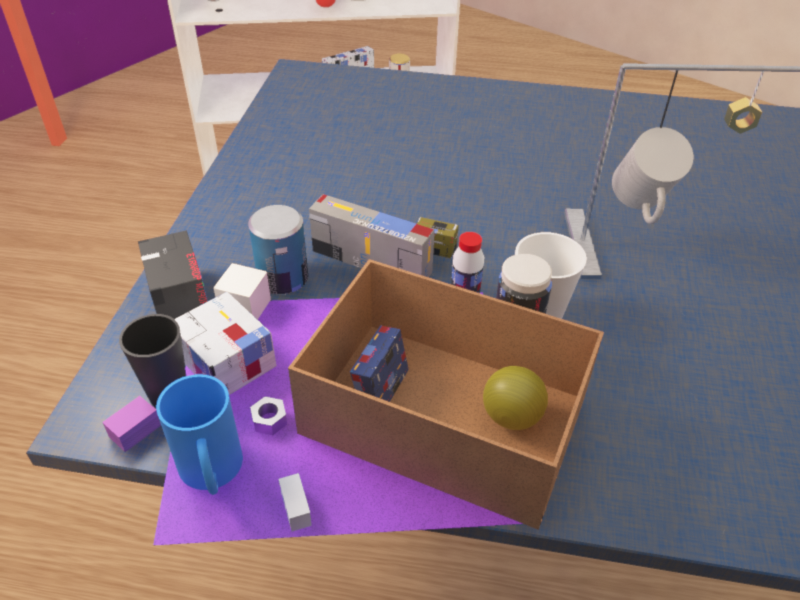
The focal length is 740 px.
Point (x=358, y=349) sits 98.2 cm from the camera.
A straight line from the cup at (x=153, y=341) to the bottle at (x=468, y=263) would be 41.5 cm long.
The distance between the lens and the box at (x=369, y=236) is 105.2 cm.
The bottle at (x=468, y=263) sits 99.5 cm from the camera.
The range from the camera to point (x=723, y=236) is 117.0 cm.
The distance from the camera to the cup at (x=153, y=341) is 89.7 cm.
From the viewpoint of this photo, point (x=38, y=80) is 256.9 cm away.
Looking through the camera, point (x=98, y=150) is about 273.1 cm away.
